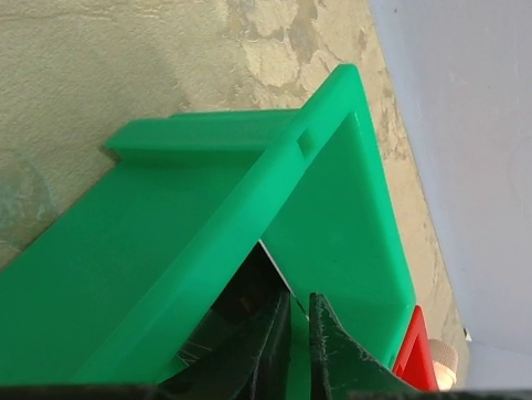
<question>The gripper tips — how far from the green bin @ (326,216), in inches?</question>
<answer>1.2 in</answer>
